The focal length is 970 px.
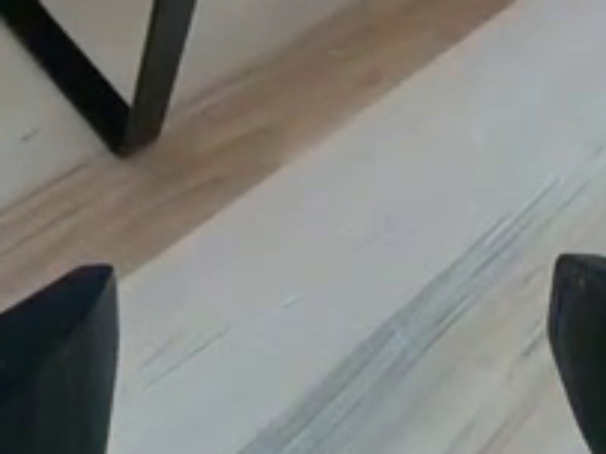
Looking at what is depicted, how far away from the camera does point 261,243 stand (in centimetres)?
22.7

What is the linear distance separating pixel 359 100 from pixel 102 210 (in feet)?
0.248

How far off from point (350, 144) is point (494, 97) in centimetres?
4.7

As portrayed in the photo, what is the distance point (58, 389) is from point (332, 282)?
0.144m

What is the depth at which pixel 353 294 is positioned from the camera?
0.227 meters

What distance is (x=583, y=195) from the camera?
25.8 centimetres

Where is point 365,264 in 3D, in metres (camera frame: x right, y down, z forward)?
(0.014, 0.008, 0.232)

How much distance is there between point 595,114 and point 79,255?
5.86 inches

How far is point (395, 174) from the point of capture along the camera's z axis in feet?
0.806

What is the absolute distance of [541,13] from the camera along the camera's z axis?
0.286 metres

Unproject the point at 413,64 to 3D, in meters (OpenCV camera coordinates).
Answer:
(0.030, -0.045, 0.264)

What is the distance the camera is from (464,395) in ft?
0.733

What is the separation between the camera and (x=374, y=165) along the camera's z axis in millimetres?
246

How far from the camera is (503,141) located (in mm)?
260

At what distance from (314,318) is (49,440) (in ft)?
0.462

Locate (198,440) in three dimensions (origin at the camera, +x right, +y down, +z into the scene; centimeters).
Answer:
(-2.2, 4.3, 20.2)

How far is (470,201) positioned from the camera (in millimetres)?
248
